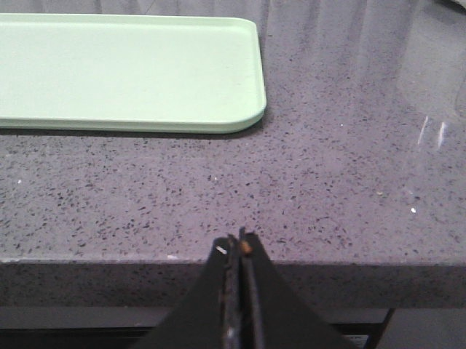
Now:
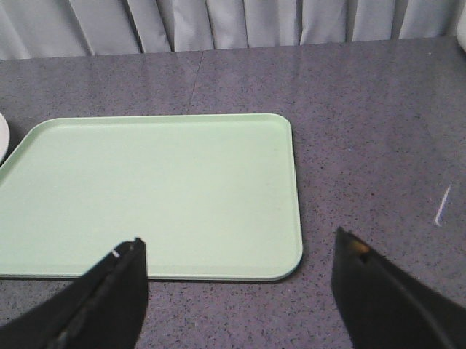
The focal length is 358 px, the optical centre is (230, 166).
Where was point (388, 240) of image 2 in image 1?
[368, 108]
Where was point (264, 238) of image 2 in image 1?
[219, 104]
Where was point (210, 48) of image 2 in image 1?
out of view
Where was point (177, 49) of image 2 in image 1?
out of view
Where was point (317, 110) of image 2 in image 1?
[286, 26]
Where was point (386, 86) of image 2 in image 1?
[358, 14]
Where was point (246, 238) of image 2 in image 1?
[196, 103]
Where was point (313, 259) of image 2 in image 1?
[278, 122]
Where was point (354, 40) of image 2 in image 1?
out of view
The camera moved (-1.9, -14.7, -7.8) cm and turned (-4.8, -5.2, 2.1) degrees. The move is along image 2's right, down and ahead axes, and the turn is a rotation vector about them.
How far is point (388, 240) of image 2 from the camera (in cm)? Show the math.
Same point in image 1: (368, 108)
Lens distortion: small
With the camera's turn undone = (368, 108) rotated by (4.8, 5.2, -2.1) degrees = (407, 68)
Disparity in y = 68 - 240 = -172 px
Pixels from centre = 68 - 166 = -98 px
Depth = (focal length * move down - pixels from centre * move ahead) / disparity = (358 * (-14.7) - (-98) * (-7.8)) / (-172) = (-5262.6 - 764.4) / (-172) = -6027 / (-172) = 35.0 cm
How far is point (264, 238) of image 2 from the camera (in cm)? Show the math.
Same point in image 1: (219, 104)
Lens distortion: small
With the camera's turn undone = (219, 104) rotated by (4.8, 5.2, -2.1) degrees = (249, 72)
Disparity in y = 72 - 238 = -166 px
Pixels from centre = 72 - 166 = -94 px
Depth = (focal length * move down - pixels from centre * move ahead) / disparity = (358 * (-14.7) - (-94) * (-7.8)) / (-166) = (-5262.6 - 733.2) / (-166) = -5995.8 / (-166) = 36.1 cm
